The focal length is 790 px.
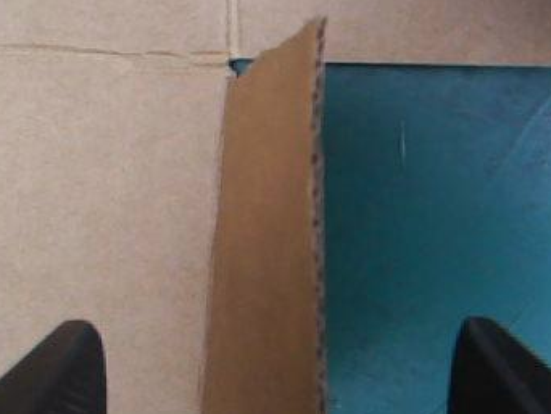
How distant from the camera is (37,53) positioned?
203 millimetres

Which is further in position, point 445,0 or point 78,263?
point 78,263

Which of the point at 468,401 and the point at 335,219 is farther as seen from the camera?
the point at 335,219

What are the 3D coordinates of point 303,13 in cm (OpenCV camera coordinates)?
(0.7, -4.6, 18.7)

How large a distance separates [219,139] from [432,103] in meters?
0.051

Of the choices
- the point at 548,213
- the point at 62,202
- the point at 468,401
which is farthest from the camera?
the point at 62,202

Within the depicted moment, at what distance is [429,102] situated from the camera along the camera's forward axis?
0.599 feet

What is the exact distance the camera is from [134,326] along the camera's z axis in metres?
0.205

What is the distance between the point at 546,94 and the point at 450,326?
57 mm

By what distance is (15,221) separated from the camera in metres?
0.209

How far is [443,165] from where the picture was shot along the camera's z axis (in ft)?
0.602

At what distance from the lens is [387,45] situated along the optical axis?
0.601ft

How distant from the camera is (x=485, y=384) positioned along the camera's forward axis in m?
0.105

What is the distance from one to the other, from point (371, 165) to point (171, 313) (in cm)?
6.3

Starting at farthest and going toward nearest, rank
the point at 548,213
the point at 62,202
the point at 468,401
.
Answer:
the point at 62,202
the point at 548,213
the point at 468,401

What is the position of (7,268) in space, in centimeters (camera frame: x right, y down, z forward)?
(-7.1, 1.6, 21.1)

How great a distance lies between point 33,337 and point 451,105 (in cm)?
12.3

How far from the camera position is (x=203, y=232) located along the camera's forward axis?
198 mm

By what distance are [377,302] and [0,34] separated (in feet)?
0.386

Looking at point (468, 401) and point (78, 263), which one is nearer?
point (468, 401)

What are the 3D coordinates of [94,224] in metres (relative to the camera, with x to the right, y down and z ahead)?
(-0.047, 0.005, 0.204)

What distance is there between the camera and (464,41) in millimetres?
179
